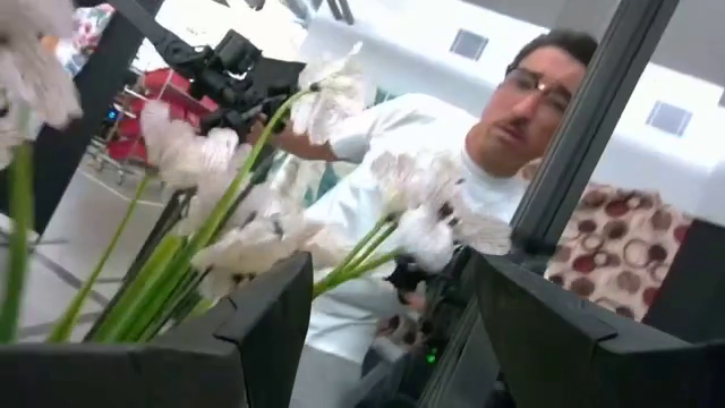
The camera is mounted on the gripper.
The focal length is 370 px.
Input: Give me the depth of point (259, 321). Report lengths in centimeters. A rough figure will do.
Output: 7 centimeters
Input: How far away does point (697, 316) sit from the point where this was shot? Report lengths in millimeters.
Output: 1633 millimeters
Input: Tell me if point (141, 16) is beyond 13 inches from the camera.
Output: Yes
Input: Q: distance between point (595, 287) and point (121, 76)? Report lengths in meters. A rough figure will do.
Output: 3.02 meters
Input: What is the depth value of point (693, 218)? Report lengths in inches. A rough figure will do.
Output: 68 inches
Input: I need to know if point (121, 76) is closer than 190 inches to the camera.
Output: Yes
